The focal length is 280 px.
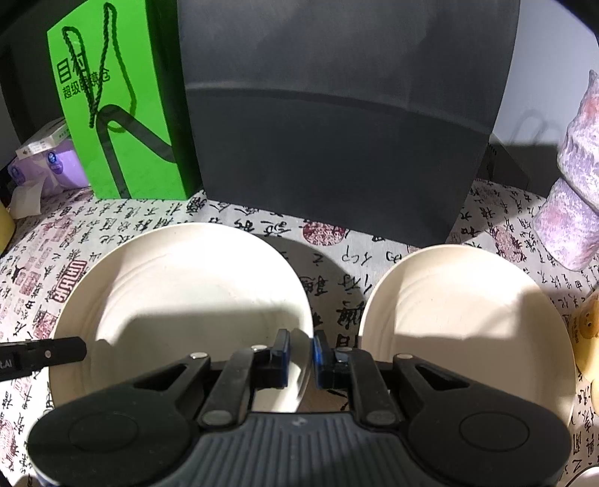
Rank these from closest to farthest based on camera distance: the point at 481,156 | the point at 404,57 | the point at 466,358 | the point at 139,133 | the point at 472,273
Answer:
the point at 404,57
the point at 481,156
the point at 466,358
the point at 472,273
the point at 139,133

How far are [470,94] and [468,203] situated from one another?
20.4 centimetres

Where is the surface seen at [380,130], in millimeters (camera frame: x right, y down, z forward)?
(60, -105, 185)

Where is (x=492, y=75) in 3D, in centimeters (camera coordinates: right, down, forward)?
(12.8, -13.0, 11.7)

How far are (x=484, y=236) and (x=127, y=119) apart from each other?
42.7cm

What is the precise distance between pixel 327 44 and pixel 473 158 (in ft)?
0.447

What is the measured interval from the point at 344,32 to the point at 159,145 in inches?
8.72

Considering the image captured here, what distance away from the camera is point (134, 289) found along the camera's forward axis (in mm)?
195

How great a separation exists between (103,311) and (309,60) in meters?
0.250

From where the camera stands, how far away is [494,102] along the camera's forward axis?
0.130 meters

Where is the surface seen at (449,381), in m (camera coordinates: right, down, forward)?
(0.043, 0.032, 0.068)

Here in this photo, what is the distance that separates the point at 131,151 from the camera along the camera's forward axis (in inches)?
10.37

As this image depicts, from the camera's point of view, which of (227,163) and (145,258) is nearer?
(145,258)

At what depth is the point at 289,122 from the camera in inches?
8.14

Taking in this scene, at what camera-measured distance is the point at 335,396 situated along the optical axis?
0.169m

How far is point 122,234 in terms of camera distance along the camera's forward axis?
280 millimetres

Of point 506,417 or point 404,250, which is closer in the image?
point 506,417

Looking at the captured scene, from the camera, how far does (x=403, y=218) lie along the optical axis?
239 millimetres

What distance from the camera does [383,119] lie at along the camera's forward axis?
0.178 metres

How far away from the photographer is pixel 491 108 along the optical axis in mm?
135

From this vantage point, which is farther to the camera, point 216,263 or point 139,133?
point 139,133

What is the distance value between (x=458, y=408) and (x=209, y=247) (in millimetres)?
195

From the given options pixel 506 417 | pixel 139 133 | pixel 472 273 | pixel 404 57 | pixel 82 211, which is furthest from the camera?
pixel 82 211
